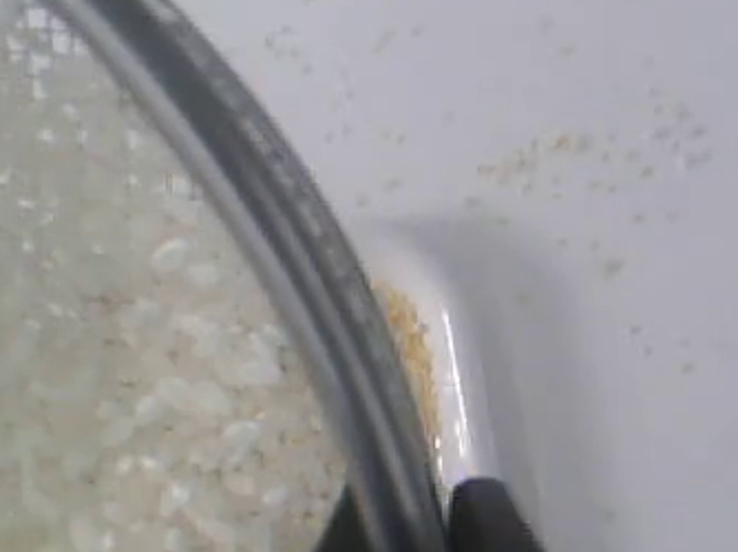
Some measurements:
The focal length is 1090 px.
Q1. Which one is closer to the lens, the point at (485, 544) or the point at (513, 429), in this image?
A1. point at (485, 544)

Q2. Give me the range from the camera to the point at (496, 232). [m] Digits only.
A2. 0.276

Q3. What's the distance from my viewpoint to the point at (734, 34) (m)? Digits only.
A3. 0.268

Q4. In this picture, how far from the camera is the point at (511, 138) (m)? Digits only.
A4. 0.277

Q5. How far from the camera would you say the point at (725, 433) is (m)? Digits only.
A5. 0.257

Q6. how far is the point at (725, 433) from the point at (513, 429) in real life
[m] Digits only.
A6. 0.051

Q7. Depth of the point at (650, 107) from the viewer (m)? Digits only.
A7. 0.270

